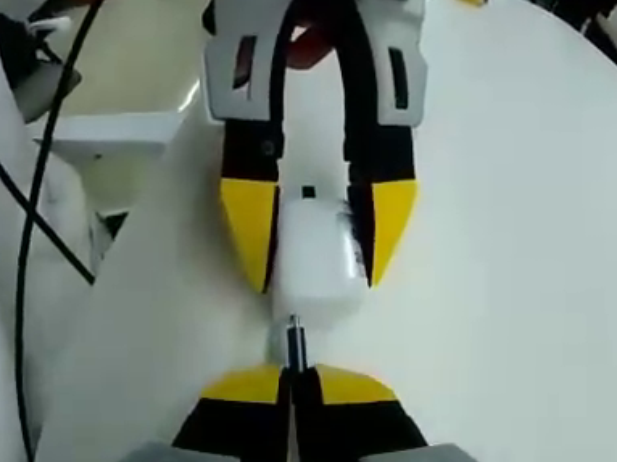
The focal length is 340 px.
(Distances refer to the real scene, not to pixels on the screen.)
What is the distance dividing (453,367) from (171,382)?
0.128 meters

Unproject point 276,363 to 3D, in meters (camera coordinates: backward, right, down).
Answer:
(-0.136, -0.013, 0.056)

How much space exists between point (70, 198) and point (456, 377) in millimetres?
340

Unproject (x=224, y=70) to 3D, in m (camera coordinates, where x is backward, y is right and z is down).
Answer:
(-0.103, -0.028, -0.054)

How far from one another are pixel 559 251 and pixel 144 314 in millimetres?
260

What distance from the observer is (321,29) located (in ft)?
0.467

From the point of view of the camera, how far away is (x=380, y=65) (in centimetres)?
11.9

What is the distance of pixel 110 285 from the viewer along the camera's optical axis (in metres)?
0.146

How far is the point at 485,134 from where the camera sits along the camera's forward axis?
26.3cm

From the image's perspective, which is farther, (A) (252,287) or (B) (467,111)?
(B) (467,111)

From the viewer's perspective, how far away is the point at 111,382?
0.119 m

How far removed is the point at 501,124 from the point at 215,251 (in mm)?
283

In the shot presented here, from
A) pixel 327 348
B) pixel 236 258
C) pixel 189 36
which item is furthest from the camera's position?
pixel 189 36

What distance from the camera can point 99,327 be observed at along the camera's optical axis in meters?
0.132

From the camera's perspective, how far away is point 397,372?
0.140 meters

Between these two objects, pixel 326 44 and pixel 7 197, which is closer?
pixel 326 44

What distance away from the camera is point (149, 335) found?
0.135 meters

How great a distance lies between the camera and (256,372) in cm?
10.3

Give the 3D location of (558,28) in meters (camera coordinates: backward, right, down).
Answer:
(-0.842, 0.949, -0.748)

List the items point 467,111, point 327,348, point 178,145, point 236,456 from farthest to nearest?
point 467,111 → point 178,145 → point 327,348 → point 236,456

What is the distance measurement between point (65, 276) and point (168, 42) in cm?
194.3

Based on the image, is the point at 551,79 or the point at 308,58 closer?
the point at 308,58

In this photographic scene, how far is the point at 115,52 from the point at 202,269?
2083 millimetres
